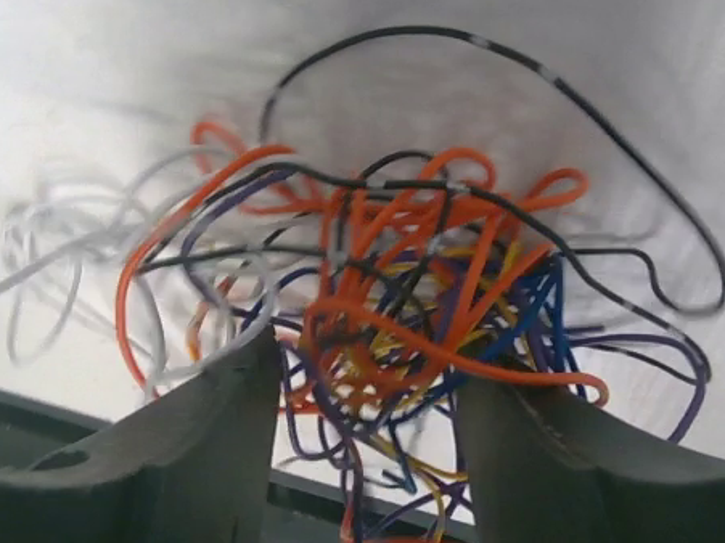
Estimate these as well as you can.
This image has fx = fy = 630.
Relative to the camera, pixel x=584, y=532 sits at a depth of 6.0 centimeters.
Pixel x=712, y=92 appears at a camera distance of 10.5 centimeters.
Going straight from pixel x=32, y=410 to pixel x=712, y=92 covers 31.8 centimeters.
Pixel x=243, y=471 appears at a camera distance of 10.6 centimeters.
